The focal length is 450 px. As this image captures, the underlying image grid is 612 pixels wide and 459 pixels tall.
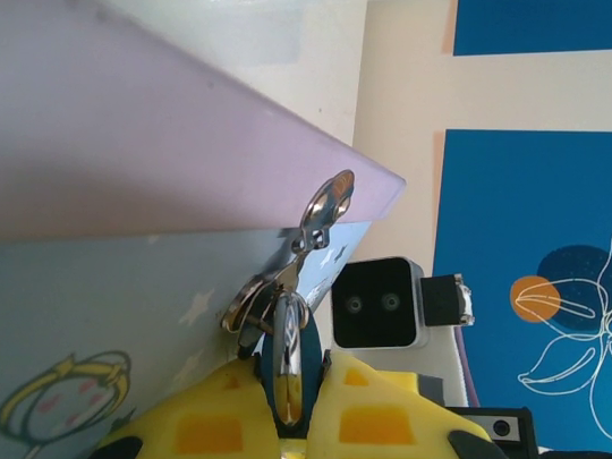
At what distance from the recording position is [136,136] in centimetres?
5.0

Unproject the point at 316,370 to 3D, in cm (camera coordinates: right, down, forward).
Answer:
(0.2, 2.6, 8.3)

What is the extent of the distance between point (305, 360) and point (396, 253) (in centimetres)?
60.1

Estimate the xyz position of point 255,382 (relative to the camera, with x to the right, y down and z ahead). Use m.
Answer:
(-0.009, 0.028, 0.081)

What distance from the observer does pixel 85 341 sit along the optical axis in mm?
56

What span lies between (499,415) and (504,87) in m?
0.575

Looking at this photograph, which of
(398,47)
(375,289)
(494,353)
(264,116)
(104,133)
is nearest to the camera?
(104,133)

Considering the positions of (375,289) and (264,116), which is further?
(375,289)

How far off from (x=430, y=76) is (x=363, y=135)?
0.132 m

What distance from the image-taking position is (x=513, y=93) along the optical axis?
0.636 m

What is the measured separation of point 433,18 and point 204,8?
1.685ft

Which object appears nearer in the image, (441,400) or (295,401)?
(295,401)

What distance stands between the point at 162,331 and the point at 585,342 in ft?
2.137

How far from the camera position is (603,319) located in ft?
1.896

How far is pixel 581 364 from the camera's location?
0.582 m

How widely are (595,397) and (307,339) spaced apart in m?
0.636

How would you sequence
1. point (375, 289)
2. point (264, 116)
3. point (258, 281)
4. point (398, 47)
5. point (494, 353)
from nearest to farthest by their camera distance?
point (264, 116), point (258, 281), point (375, 289), point (494, 353), point (398, 47)

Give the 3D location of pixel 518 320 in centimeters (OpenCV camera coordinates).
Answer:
(28.5, 12.2, 61.1)

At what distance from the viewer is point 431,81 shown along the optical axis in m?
0.674

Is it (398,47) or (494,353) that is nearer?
(494,353)

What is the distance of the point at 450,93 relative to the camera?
66.4cm

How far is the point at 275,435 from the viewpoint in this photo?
0.207 ft

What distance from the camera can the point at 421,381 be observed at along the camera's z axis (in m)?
0.146
